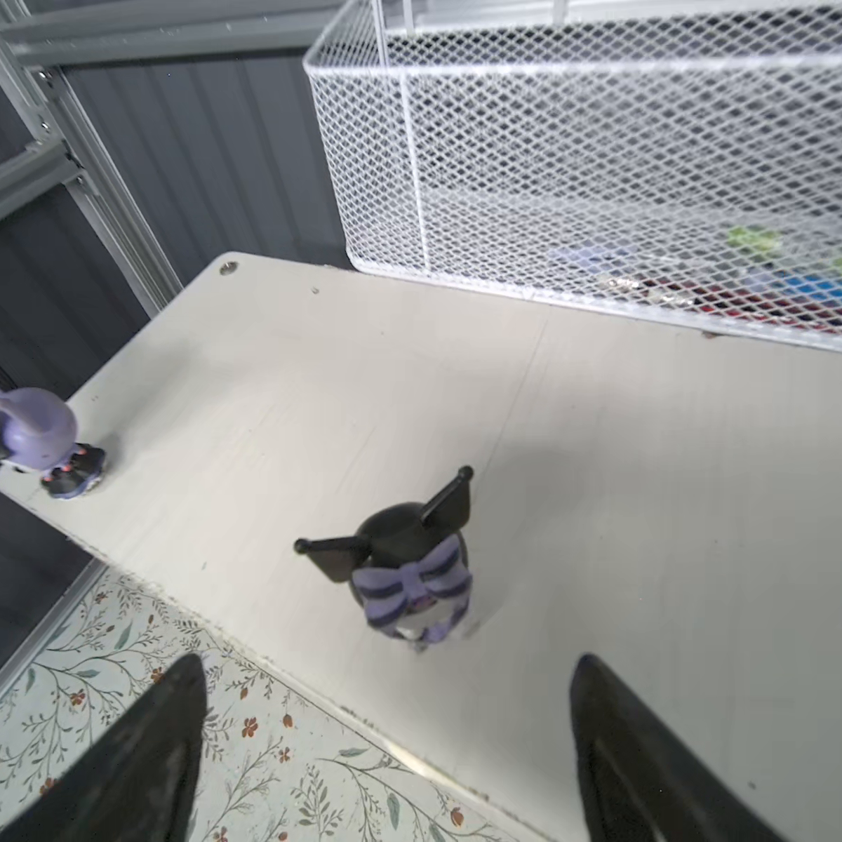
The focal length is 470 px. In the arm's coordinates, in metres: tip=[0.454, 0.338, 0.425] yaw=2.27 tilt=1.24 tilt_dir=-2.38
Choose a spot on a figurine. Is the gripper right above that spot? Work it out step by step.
Figurine: at (17, 431)
Spot straight below the gripper: (424, 750)
Gap right in the picture ≈ -0.151 m
Gap up in the picture ≈ 0.099 m
Picture right, in the arm's axes = (cos(yaw), sin(yaw)) = (cos(2.27), sin(2.27)) = (-0.644, 0.765)
Picture up, in the arm's axes = (-sin(yaw), cos(yaw)) = (-0.765, -0.644)
Move = gap right × picture right + gap up × picture up = -0.151 × (-0.644, 0.765) + 0.099 × (-0.765, -0.644) = (0.022, -0.179) m
Goal = tip + move = (0.454, 0.338) + (0.022, -0.179) = (0.476, 0.159) m
Length of the move = √(0.022² + (-0.179)²) = 0.180 m
Lined up (within 0.02 m)? 0.180 ≥ 0.02, so no
